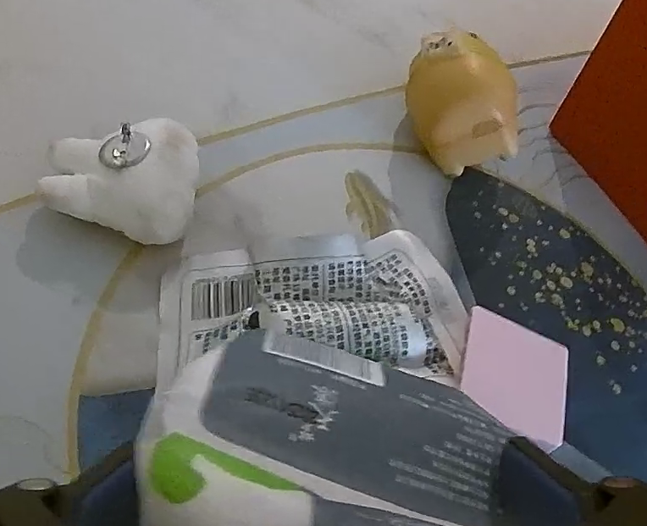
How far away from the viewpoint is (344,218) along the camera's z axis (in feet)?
0.813

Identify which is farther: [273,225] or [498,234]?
[498,234]

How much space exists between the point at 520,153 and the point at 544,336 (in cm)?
10.7

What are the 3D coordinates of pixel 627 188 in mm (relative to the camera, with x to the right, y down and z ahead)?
(150, -39, 289)

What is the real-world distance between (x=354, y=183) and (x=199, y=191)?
2.52 inches

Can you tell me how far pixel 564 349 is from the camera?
221 mm

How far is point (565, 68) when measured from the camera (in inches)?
14.63

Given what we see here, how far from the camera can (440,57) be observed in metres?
0.258

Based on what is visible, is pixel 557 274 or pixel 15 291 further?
pixel 557 274

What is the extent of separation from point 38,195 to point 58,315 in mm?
54

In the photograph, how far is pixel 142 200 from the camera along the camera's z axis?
0.205m

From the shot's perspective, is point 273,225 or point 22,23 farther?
point 22,23

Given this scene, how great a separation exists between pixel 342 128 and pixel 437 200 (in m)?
0.054

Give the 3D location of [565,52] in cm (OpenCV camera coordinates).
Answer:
(15.9, -14.1, 38.5)

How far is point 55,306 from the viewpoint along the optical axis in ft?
0.646

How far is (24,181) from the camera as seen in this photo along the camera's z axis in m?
0.223

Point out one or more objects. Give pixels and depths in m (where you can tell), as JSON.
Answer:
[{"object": "pink block", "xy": [517, 377], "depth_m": 0.207}, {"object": "crumpled printed sachet", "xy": [318, 309], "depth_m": 0.196}, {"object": "tooth-shaped figurine", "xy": [124, 178], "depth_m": 0.205}, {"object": "tissue pack", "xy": [335, 462]}, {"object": "pig figurine", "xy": [462, 102], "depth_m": 0.249}]

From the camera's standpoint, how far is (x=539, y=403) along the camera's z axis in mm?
204
